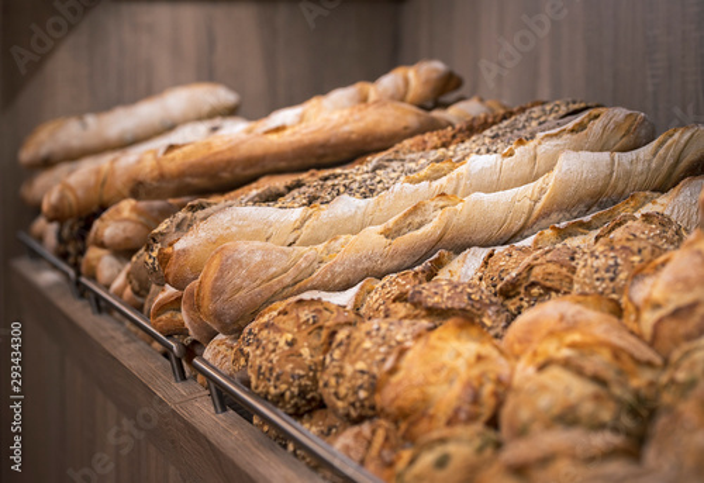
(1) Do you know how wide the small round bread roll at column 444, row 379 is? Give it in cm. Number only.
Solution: 8.5
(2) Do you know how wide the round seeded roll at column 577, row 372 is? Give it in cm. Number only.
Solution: 8.2
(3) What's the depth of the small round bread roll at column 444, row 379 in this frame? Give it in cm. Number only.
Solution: 62.7
